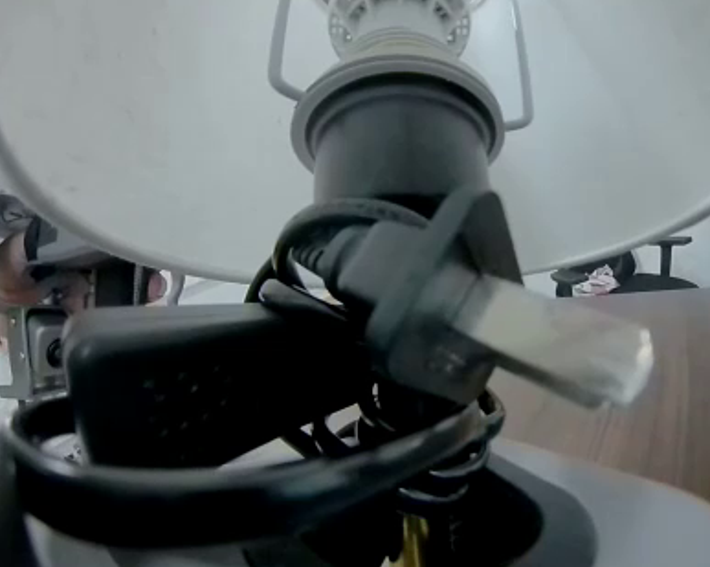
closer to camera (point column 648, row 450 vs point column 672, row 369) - point column 648, row 450
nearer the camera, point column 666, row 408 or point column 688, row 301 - point column 666, row 408
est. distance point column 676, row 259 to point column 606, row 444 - 1556mm
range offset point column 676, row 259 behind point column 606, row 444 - 658mm
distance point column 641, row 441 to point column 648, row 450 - 12mm
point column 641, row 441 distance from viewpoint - 125mm
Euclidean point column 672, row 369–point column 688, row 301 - 183mm
